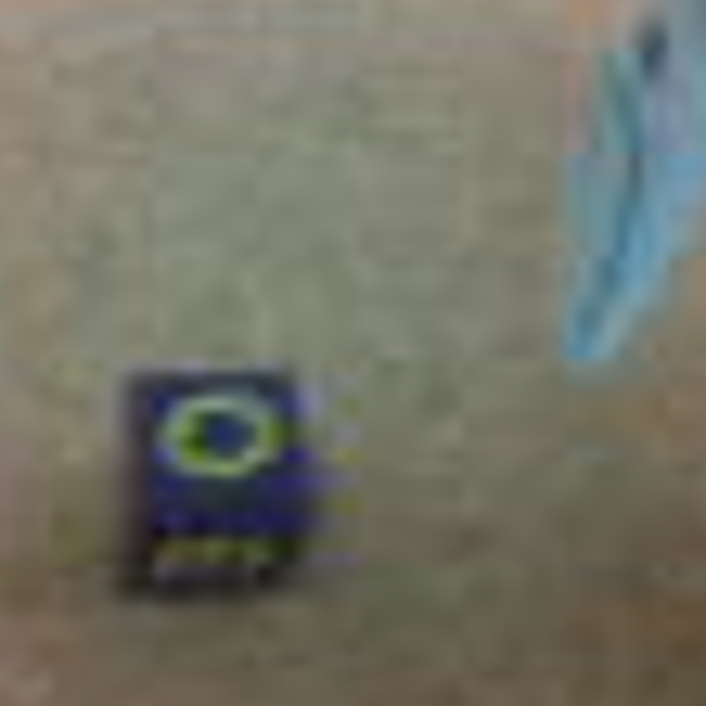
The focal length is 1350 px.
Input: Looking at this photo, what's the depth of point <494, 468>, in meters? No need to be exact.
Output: 0.32
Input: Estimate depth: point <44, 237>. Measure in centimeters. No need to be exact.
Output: 34
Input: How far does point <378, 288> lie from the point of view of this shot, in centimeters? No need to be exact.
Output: 35
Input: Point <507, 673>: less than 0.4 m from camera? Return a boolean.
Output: True
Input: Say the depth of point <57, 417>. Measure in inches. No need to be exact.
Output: 12
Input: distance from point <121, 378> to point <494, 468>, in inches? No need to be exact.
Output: 4
